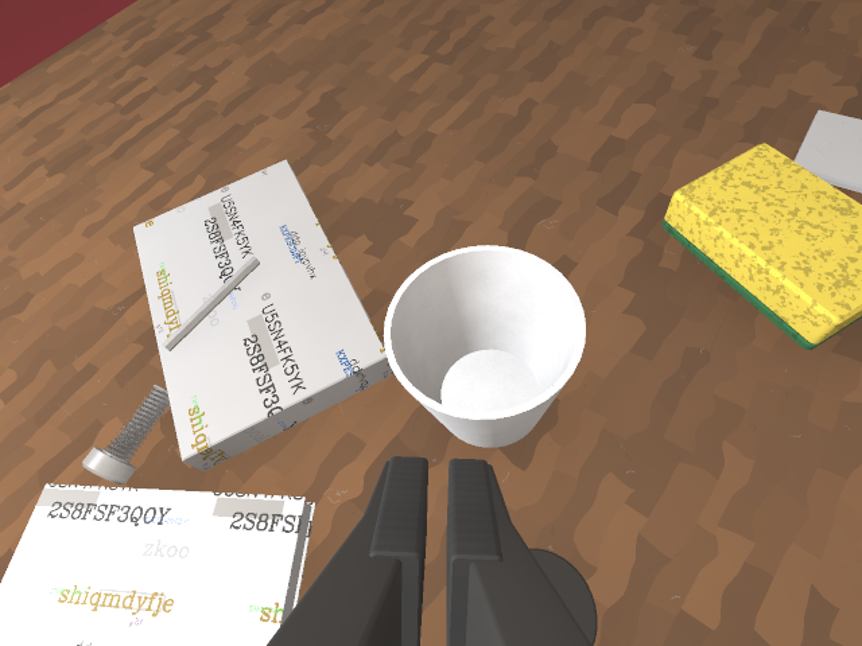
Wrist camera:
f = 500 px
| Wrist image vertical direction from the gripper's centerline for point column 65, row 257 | up |
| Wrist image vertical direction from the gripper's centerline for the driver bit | up |
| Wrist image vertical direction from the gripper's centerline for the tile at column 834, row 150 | up |
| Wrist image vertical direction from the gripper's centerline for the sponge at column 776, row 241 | up |
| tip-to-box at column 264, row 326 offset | 106 mm to the left, 2 mm up, 172 mm forward |
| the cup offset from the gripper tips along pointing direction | 161 mm |
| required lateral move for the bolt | left |
